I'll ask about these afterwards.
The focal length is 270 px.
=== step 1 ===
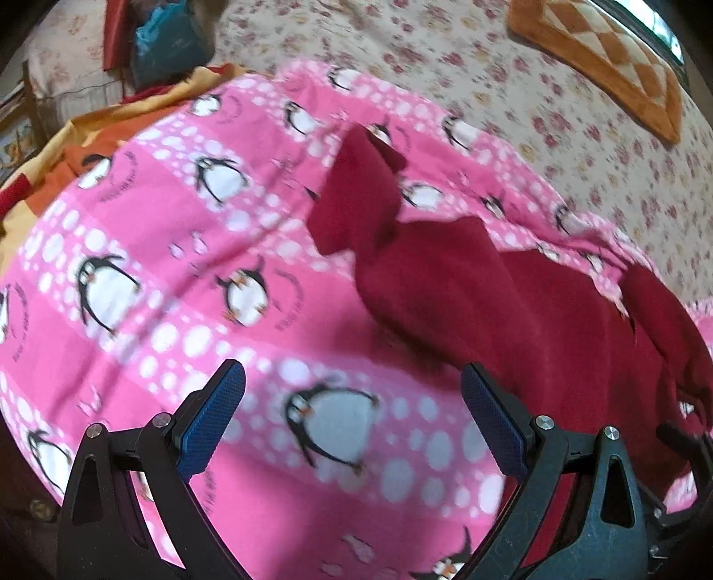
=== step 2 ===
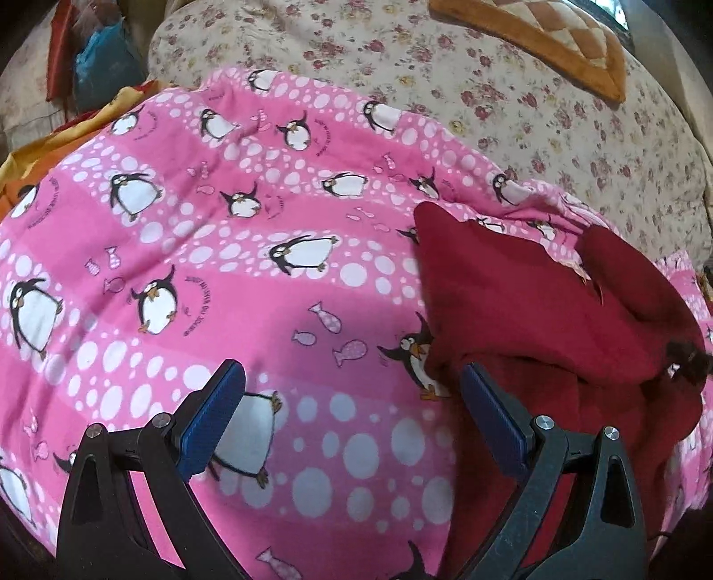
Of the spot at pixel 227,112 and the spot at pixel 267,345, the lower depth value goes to the spot at pixel 267,345.
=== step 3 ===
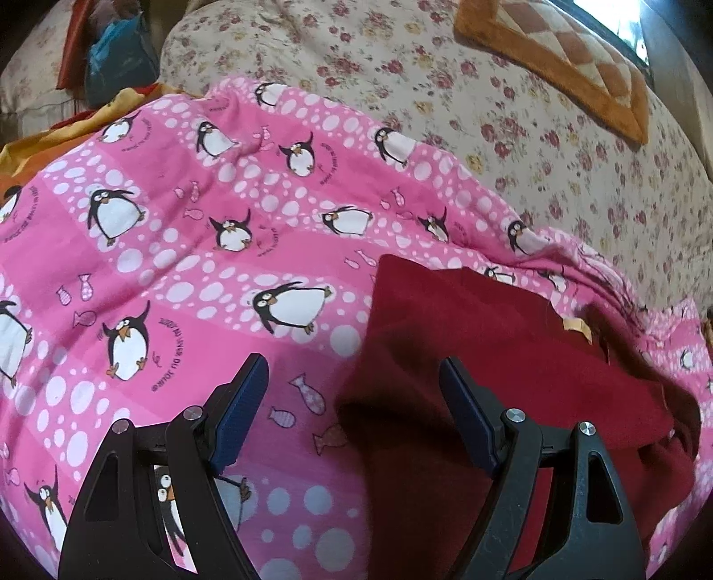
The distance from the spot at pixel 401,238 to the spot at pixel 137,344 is 25.8 cm.
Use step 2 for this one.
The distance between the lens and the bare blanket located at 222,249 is 20.9 cm.
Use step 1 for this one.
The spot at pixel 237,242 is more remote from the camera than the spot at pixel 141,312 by 6.5 cm.
